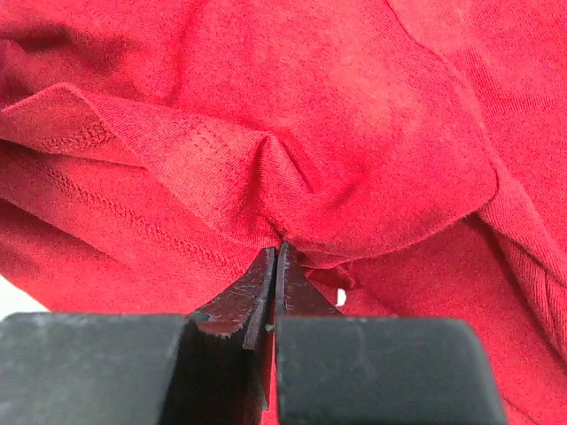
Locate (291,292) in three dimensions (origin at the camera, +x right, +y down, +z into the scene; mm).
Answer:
(0, 22, 93)

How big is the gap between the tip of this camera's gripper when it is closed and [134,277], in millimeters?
70

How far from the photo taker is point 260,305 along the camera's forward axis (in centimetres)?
8.5

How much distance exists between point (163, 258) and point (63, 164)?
0.200 feet

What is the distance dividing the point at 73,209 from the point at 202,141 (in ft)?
0.25

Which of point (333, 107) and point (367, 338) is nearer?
point (367, 338)

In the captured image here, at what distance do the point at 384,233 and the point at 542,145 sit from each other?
0.228 ft

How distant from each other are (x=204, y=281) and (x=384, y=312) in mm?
76

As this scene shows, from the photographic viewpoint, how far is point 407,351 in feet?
0.10

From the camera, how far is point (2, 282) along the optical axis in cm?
18.1

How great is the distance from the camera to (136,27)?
134 millimetres

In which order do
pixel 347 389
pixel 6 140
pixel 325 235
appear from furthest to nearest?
pixel 6 140, pixel 325 235, pixel 347 389

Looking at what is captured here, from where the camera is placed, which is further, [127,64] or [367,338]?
[127,64]

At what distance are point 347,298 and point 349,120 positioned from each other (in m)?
0.07

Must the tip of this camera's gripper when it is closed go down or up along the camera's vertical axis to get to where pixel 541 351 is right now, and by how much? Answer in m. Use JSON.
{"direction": "down", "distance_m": 0.037}

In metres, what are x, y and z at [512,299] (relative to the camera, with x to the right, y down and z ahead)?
(0.087, 0.035, 0.136)

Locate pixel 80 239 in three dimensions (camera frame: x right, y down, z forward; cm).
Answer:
(-10.1, 1.4, 16.5)

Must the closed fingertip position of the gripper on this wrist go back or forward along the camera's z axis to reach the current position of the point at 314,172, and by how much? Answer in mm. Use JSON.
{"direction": "back", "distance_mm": 22}

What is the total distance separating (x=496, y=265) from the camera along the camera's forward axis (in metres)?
0.14

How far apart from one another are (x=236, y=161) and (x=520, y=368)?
13.7 centimetres

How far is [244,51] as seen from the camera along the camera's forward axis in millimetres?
131

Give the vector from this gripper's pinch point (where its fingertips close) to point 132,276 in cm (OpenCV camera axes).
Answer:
(-6.9, 1.2, 1.3)

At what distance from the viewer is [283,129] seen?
5.11 inches

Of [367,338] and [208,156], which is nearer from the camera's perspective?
[367,338]

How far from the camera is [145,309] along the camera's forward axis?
163mm

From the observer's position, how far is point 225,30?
0.13 meters

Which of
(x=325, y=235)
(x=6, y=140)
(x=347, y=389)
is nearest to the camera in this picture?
(x=347, y=389)
